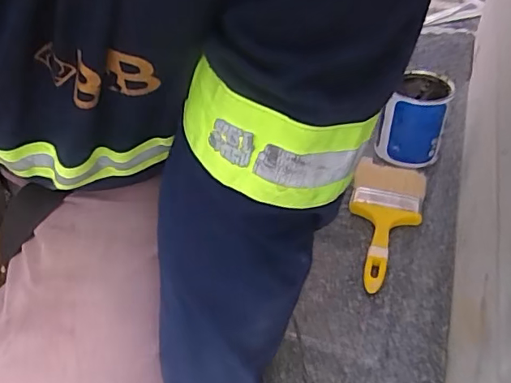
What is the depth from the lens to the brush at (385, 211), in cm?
69.4
